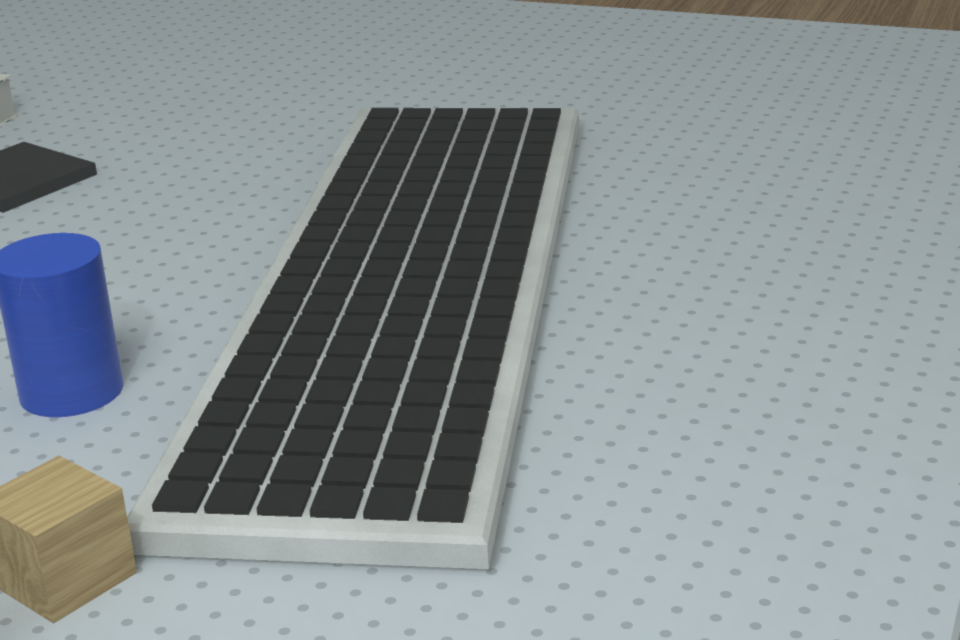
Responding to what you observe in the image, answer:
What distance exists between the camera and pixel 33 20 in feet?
3.872

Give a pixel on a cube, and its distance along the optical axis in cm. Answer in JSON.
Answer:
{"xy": [62, 538], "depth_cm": 51.7}

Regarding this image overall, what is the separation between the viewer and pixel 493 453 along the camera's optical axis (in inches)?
22.86

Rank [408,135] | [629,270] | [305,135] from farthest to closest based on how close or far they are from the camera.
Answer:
1. [305,135]
2. [408,135]
3. [629,270]

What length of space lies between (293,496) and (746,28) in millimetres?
641

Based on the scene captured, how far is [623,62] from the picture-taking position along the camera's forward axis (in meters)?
1.029

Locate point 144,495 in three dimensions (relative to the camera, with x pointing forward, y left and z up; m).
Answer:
(0.566, 0.121, -0.063)

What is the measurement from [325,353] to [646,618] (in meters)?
0.204

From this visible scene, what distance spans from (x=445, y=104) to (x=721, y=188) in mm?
213

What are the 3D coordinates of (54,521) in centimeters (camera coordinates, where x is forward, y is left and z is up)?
(51.5, 13.9, -6.6)

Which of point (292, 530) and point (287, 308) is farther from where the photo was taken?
point (287, 308)

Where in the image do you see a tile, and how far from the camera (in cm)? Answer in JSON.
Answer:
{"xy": [37, 173], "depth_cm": 87.5}

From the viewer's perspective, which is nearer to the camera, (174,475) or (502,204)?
(174,475)

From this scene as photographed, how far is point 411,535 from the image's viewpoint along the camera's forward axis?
21.13 inches

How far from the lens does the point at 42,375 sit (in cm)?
63.8

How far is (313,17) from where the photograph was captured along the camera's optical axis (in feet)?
3.788

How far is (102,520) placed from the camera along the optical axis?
1.733 feet

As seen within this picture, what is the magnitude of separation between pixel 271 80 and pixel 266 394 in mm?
450

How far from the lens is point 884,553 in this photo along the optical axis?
539mm
